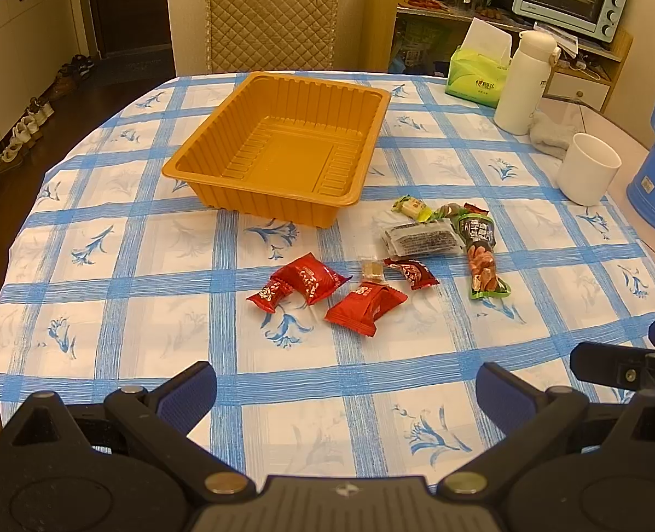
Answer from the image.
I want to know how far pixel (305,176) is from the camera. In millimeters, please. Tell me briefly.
The estimated depth of pixel (305,176) from the camera is 509 mm.
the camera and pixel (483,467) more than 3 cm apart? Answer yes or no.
Yes
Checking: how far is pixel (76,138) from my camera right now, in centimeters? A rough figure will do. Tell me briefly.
The camera sees pixel (76,138) at a depth of 188 cm.
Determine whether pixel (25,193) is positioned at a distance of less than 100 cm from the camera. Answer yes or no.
No
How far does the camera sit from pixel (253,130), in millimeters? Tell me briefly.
The depth of pixel (253,130) is 573 mm.
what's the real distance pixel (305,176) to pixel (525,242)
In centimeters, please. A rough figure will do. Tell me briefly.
The distance of pixel (305,176) from pixel (525,242) is about 29 cm.
